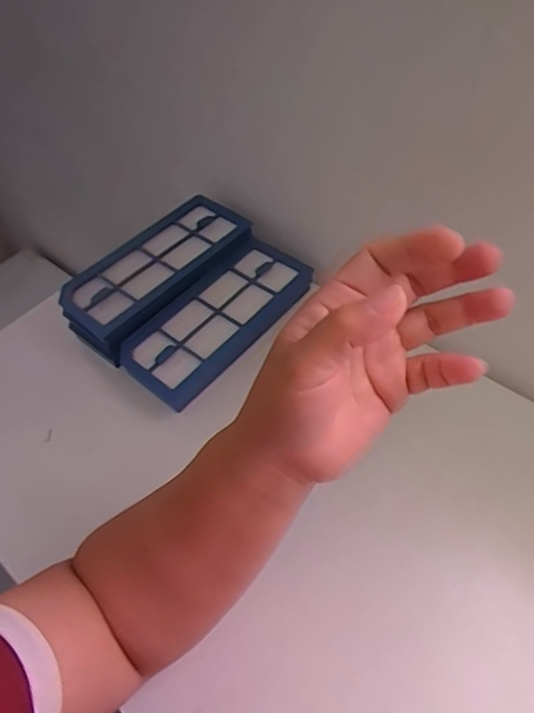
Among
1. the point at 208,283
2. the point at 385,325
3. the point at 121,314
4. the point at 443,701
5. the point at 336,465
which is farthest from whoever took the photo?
the point at 208,283

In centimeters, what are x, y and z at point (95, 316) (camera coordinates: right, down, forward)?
(-16.1, -3.7, 48.4)

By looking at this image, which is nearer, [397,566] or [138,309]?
[397,566]

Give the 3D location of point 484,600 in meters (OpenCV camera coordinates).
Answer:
(0.162, 0.181, 0.382)

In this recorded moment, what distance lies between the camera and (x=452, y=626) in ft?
1.209

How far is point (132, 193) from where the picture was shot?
678mm

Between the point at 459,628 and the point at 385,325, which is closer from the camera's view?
the point at 385,325

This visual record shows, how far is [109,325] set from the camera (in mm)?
485

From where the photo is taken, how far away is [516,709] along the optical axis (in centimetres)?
33.8

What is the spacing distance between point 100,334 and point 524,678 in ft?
1.405

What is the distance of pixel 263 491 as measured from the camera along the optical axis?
0.822 ft

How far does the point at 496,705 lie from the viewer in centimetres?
33.8

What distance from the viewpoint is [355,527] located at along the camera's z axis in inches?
15.44

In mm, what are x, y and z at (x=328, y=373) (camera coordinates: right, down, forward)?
(25, 7, 210)

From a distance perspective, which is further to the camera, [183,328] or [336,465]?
[183,328]

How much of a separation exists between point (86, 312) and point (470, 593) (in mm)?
408

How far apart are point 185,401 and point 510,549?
0.300 m

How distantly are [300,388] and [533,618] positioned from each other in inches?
12.04

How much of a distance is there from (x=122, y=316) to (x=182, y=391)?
0.094m

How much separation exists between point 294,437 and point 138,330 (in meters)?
0.313

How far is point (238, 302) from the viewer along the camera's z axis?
53.8 centimetres

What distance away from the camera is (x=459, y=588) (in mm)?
385

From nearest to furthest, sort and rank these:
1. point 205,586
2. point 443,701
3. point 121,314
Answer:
point 205,586 < point 443,701 < point 121,314
